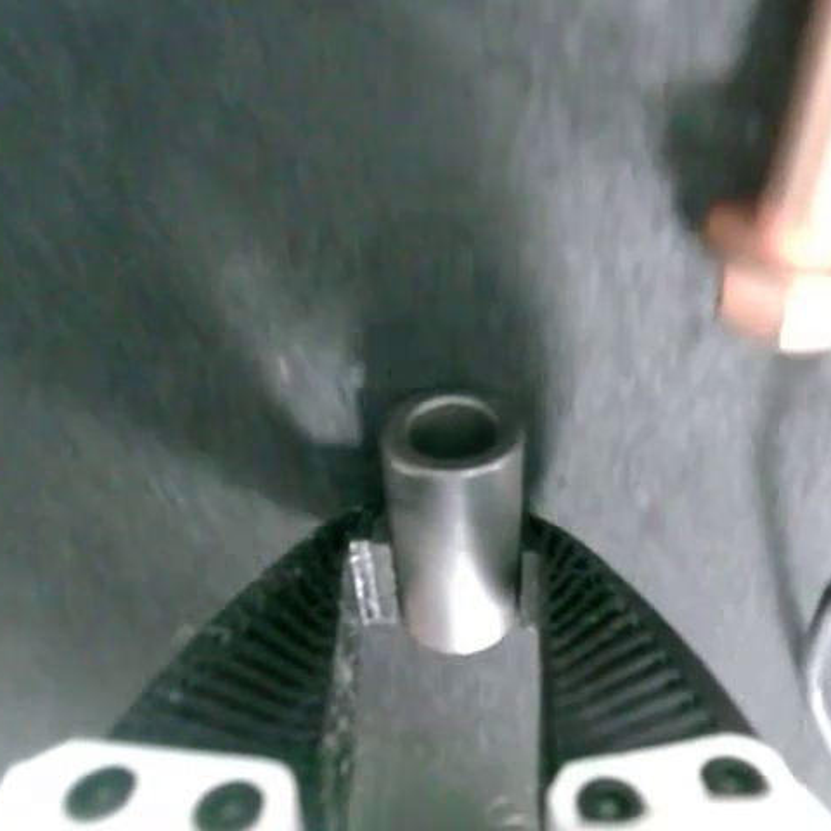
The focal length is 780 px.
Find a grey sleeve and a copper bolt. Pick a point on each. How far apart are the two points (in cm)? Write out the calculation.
Grey sleeve: at (456, 502), depth ≈ 10.4 cm
Copper bolt: at (823, 158), depth ≈ 8.8 cm
Offset in the image plane ≈ 5.8 cm
Depth offset = 10.4 - 8.8 = 1.6 cm
Total distance = sqrt(offset in the image plane^2 + depth offset^2) = sqrt(5.8^2 + 1.6^2) = 6.0 cm
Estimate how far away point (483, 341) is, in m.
0.114
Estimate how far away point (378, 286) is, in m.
0.109
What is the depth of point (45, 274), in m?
0.110
